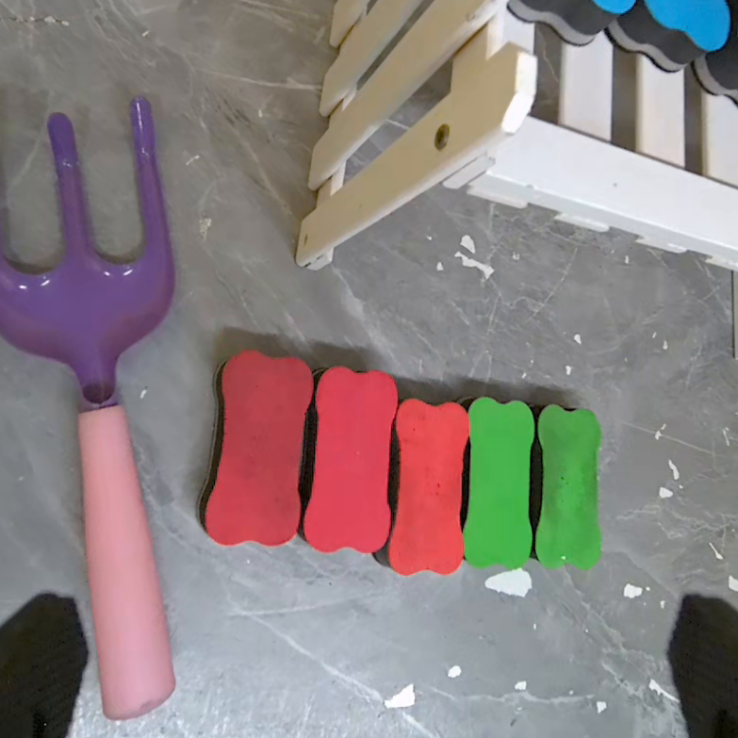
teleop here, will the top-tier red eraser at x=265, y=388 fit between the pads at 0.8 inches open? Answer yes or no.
No
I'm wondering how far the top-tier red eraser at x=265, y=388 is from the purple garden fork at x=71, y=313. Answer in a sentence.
The actual distance between the purple garden fork at x=71, y=313 and the top-tier red eraser at x=265, y=388 is close to 3.2 inches.
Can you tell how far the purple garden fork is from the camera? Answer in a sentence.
The image puts the purple garden fork at a depth of 9.8 inches.
